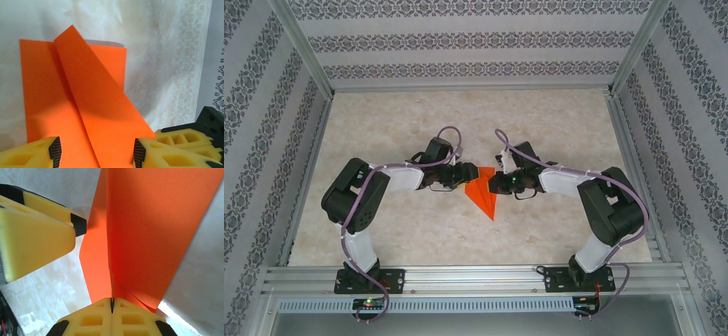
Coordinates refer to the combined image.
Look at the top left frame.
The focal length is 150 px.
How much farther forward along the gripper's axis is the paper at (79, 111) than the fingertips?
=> I'd say 2.5 centimetres.
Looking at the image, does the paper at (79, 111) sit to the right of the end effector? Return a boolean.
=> False
